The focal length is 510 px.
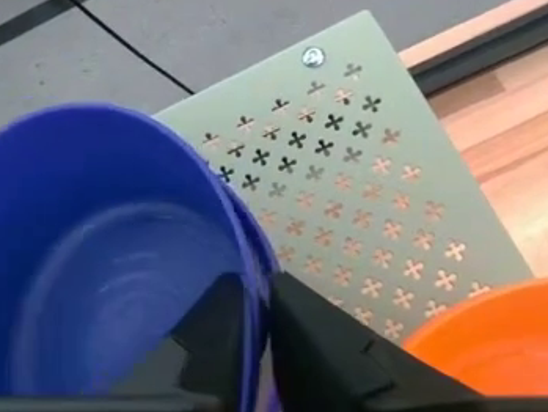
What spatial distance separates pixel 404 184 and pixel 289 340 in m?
0.13

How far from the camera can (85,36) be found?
1.51m

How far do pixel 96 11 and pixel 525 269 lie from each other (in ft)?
5.27

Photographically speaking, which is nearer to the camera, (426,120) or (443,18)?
(426,120)

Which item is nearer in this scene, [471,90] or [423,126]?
[423,126]

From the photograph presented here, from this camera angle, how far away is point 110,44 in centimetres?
149.4

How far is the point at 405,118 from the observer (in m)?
0.21

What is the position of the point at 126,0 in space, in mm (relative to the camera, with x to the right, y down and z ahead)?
(-454, -629, 1519)

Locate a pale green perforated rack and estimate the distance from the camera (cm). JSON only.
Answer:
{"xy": [366, 159], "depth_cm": 20.6}

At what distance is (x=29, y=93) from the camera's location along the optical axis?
1490 mm

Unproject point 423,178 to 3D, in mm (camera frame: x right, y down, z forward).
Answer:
(56, -10, 202)

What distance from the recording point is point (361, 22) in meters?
0.22

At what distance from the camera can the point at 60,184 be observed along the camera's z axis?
0.15m

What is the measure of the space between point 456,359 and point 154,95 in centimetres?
138.1

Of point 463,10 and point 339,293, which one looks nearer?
point 339,293

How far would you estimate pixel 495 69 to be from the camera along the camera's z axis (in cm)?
36.8

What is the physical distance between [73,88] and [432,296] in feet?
4.89

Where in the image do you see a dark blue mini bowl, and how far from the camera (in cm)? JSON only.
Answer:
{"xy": [69, 269], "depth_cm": 16.0}

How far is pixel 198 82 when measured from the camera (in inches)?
55.68
